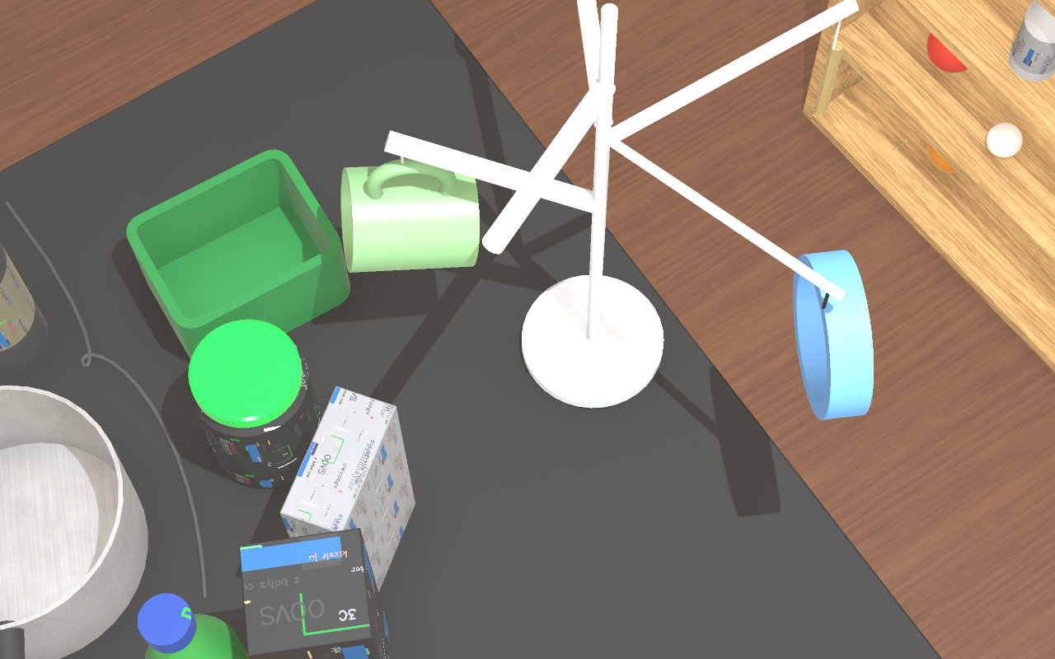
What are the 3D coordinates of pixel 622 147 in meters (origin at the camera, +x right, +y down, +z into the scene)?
(0.055, -0.106, 1.062)

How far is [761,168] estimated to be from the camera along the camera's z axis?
248.0 centimetres

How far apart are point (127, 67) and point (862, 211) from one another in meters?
1.036

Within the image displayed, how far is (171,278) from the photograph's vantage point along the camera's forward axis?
1.364 meters

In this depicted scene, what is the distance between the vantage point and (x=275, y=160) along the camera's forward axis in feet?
4.356

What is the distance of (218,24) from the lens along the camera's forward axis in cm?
258.8

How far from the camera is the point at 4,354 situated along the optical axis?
130.6cm

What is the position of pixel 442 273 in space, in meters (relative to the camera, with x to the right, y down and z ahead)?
(-0.064, -0.042, 1.367)

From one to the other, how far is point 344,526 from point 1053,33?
1.211 metres

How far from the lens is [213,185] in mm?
1317

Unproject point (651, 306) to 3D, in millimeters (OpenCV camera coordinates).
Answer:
(91, -17, 1339)

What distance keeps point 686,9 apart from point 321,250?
4.406 feet

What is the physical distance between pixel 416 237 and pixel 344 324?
191 millimetres

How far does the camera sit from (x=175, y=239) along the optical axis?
134.7 centimetres

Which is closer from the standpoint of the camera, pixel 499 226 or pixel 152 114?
pixel 499 226

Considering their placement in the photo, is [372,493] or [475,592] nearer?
[372,493]

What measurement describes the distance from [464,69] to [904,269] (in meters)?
1.120

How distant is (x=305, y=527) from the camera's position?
1.108 metres

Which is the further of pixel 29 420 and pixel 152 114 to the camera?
pixel 152 114

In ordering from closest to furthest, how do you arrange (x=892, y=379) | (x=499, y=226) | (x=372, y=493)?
(x=499, y=226) < (x=372, y=493) < (x=892, y=379)

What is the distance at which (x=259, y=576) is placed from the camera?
1.061 m

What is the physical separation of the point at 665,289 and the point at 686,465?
111.6cm

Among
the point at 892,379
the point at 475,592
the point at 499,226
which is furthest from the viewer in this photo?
the point at 892,379
